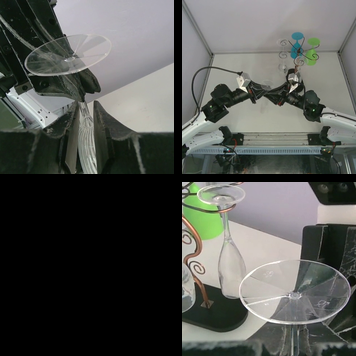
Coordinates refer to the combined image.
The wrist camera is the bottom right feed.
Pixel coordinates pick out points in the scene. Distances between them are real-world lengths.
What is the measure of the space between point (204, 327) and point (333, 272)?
1.631 ft

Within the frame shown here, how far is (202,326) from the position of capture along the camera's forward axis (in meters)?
0.563

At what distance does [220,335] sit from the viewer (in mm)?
552

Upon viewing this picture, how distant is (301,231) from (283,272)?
756mm

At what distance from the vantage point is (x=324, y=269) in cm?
13.4

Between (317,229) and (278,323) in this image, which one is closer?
(278,323)

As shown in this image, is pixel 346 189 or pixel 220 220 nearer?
pixel 346 189

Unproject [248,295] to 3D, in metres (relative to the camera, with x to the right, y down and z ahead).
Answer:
(-0.011, 0.015, 0.124)

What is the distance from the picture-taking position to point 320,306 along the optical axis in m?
0.111

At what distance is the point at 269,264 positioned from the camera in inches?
5.65

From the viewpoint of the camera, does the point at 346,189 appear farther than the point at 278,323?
Yes

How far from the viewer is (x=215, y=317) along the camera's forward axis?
57.2 centimetres

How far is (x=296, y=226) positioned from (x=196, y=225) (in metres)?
0.448

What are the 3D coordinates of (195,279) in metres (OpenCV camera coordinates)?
(-0.169, 0.025, 0.538)

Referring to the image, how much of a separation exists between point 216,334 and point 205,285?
0.547 feet

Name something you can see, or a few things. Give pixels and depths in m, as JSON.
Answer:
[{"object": "rack", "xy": [211, 319], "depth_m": 0.569}]

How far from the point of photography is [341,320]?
0.167 metres

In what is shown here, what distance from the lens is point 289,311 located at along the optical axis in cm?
11.1
